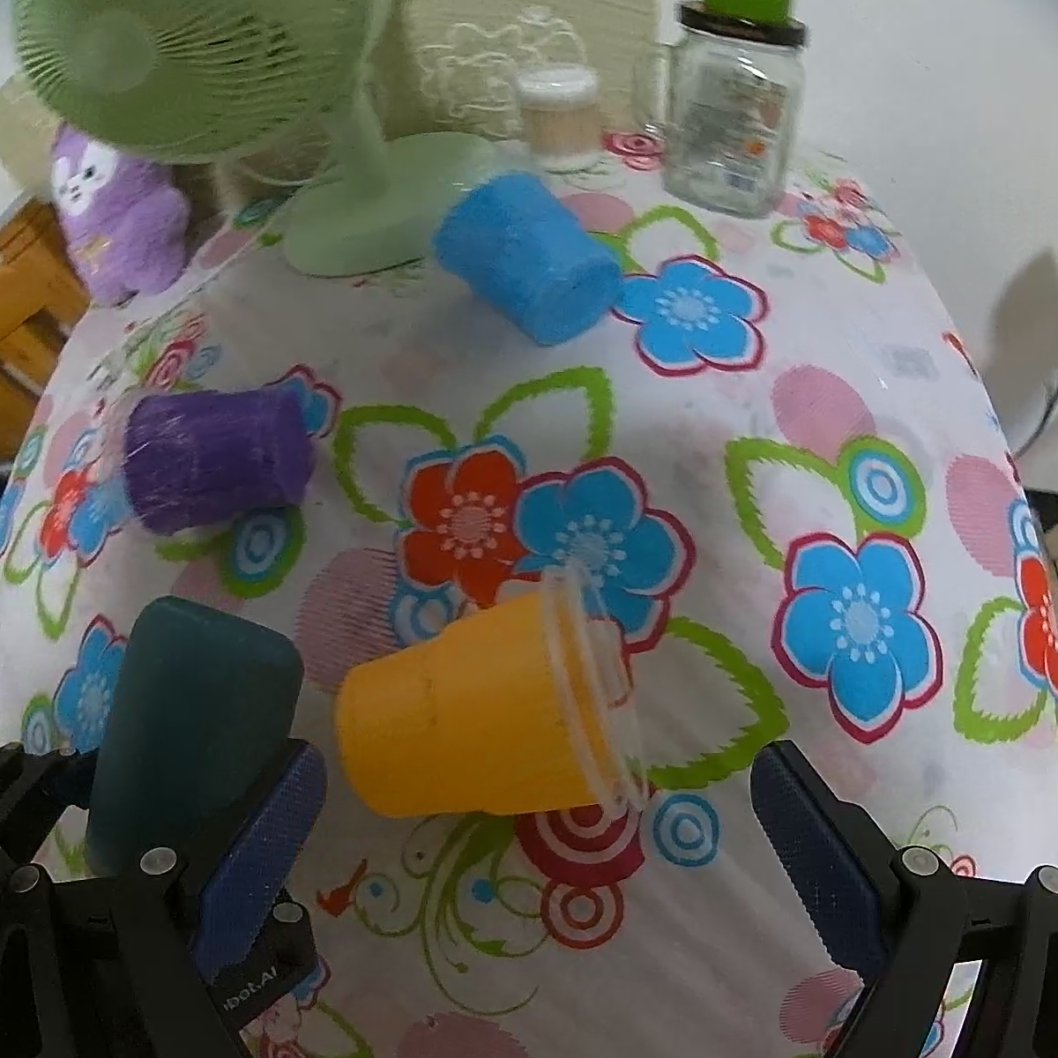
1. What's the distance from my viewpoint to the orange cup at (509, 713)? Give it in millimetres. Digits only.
129
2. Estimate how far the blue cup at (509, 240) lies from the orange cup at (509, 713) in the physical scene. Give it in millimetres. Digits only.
197
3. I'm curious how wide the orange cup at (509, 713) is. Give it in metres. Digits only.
0.057
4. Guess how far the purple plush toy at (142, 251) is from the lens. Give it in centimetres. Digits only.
28.1
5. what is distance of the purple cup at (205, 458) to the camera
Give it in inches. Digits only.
7.3
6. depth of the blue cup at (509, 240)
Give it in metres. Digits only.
0.201
